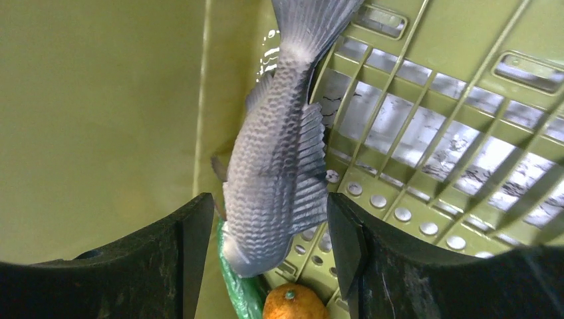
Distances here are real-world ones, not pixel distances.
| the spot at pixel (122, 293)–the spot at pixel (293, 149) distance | 11.0 cm |
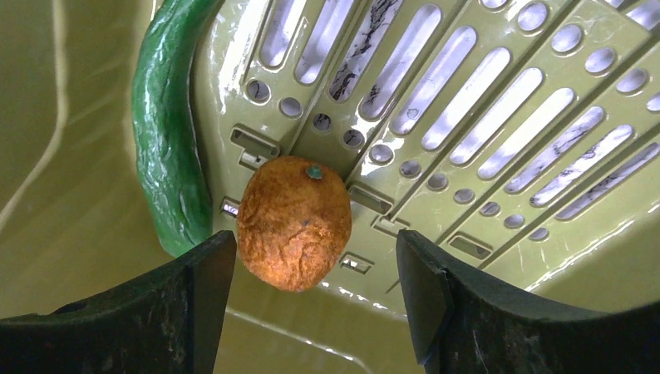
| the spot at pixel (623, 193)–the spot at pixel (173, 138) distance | 20.3 cm |
